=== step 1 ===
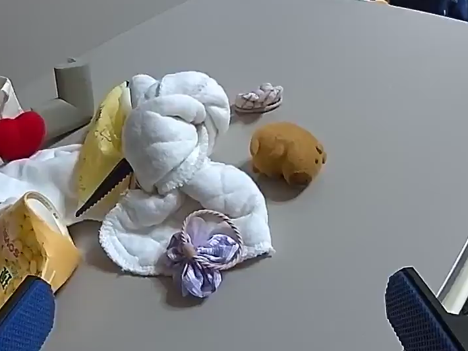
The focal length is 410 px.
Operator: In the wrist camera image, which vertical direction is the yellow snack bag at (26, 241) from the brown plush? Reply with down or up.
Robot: Down
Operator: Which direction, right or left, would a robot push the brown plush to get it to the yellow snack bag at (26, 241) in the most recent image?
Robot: Left
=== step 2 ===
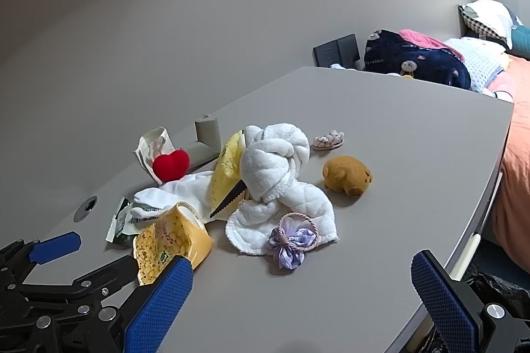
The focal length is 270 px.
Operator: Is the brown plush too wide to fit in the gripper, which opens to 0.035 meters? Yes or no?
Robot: Yes
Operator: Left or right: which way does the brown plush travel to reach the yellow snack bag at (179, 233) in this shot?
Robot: Left
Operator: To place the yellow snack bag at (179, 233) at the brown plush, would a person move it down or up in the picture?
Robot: Up
